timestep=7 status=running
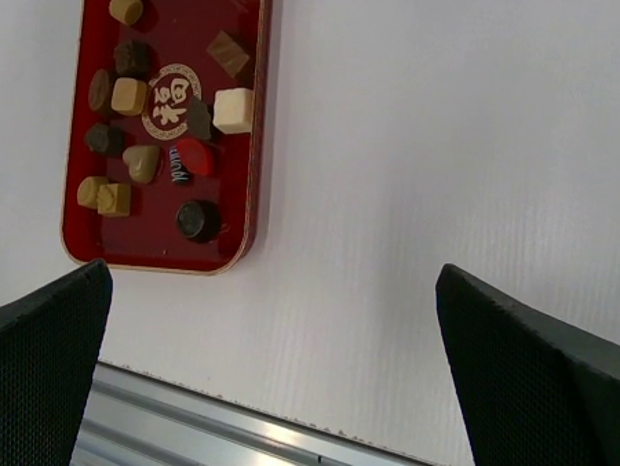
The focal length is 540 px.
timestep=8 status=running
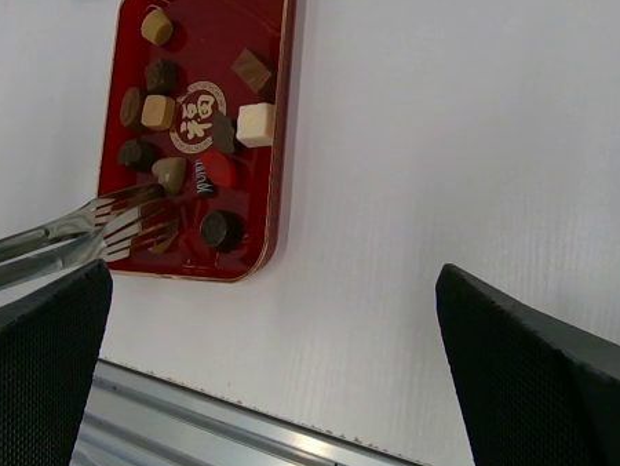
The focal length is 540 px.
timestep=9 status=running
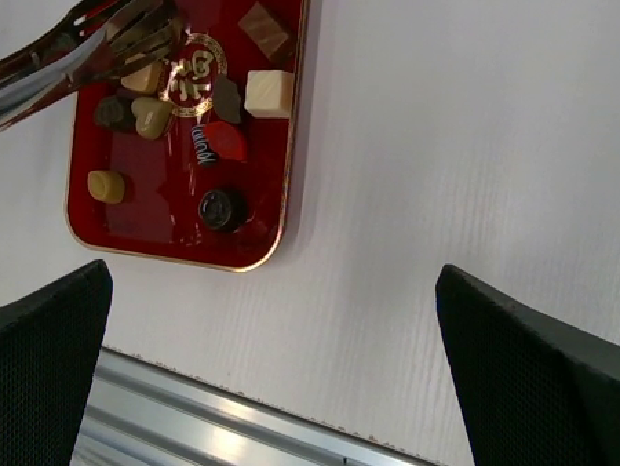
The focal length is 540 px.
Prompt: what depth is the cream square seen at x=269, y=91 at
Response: 30.9 centimetres, roughly.

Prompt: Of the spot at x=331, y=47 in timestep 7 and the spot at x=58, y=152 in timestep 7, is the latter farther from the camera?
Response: yes

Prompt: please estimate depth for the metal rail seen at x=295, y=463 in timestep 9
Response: Roughly 32.0 centimetres from the viewpoint.

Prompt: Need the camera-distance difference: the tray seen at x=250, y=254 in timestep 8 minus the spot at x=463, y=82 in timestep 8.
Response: by 5.6 centimetres

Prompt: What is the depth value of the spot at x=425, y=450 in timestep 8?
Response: About 29.1 centimetres from the camera.

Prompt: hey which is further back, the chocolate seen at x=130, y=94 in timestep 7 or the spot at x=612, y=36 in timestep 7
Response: That's the chocolate seen at x=130, y=94 in timestep 7.

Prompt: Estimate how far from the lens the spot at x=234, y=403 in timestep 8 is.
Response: I'd say 35.5 centimetres.

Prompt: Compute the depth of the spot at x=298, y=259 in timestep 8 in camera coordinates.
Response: It's 34.2 centimetres away.

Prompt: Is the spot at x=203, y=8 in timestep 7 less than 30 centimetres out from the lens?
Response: no

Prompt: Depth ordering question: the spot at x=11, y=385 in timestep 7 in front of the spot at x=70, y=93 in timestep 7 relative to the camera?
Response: yes

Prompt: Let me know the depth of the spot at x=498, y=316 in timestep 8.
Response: Close to 11.3 centimetres.

